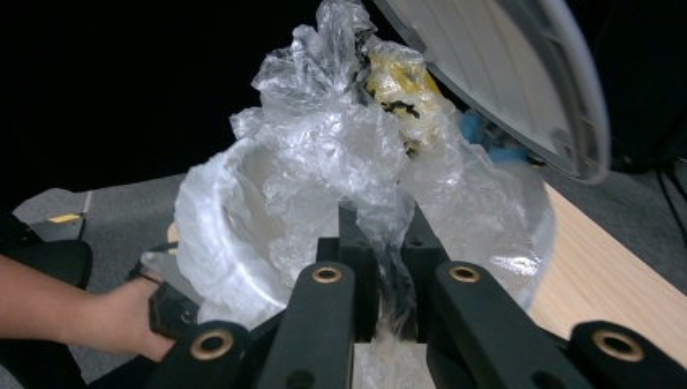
Which is farther out, point (20, 321) or point (657, 195)? point (657, 195)
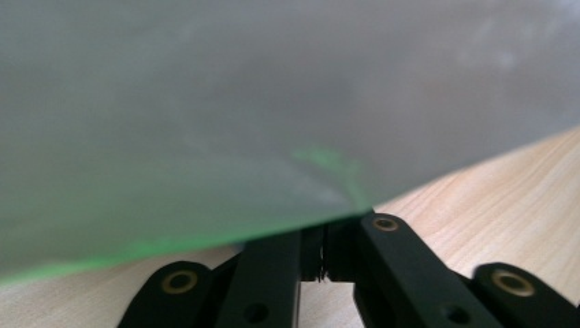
Which is farther out, point (534, 178) or point (107, 284)? point (534, 178)
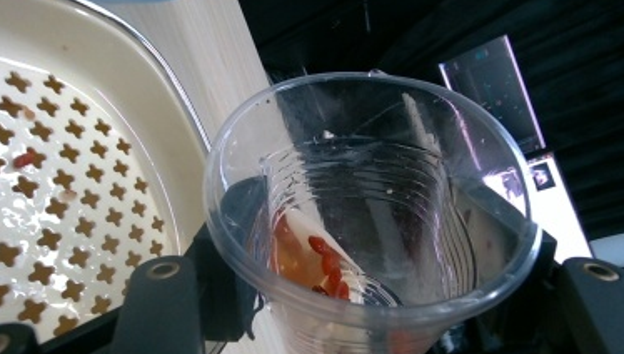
Which is farther out, point (483, 0) or point (157, 10)? point (483, 0)
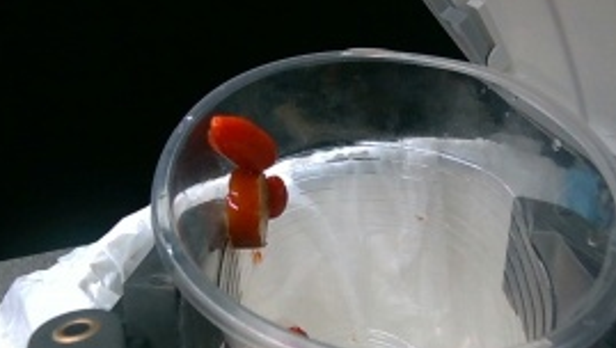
Which is farther out, point (131, 35) or point (76, 280)? point (131, 35)
